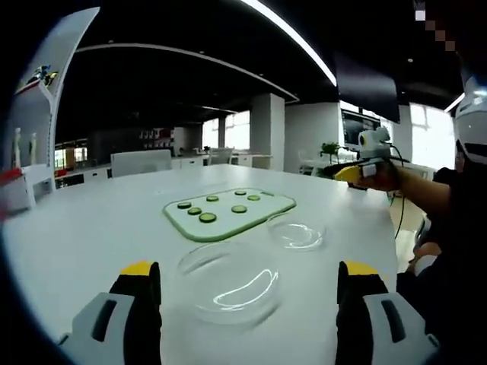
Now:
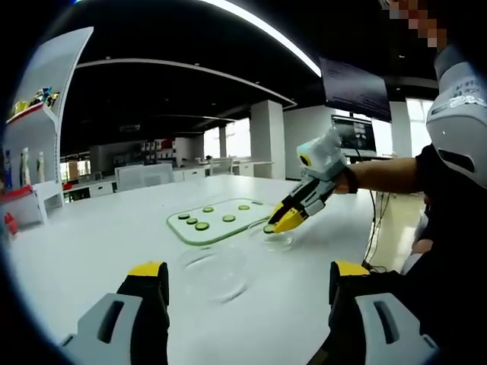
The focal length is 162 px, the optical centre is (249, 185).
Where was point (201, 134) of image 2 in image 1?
[200, 124]
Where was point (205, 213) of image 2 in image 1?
[209, 202]
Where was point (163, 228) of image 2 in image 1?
[160, 218]
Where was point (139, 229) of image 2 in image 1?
[130, 218]
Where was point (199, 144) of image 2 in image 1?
[198, 135]
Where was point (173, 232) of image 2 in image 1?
[171, 223]
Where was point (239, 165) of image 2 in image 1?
[238, 157]
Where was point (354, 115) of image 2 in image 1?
[363, 111]
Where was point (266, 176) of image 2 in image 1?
[268, 168]
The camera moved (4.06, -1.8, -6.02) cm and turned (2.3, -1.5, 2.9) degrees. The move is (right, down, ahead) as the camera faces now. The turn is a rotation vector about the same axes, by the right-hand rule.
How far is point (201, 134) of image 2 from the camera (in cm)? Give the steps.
Match in image 1: (200, 124)
Lens distortion: too large to triangulate
Depth: about 601.7 cm
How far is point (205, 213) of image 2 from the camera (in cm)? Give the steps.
Match in image 1: (209, 202)
Lens distortion: small
Without the rotation = (209, 202) rotated by (-2.3, 1.5, -2.9) degrees = (214, 210)
Shift in x = 214 - 205 = 9 px, too small to triangulate
Depth: about 44.1 cm
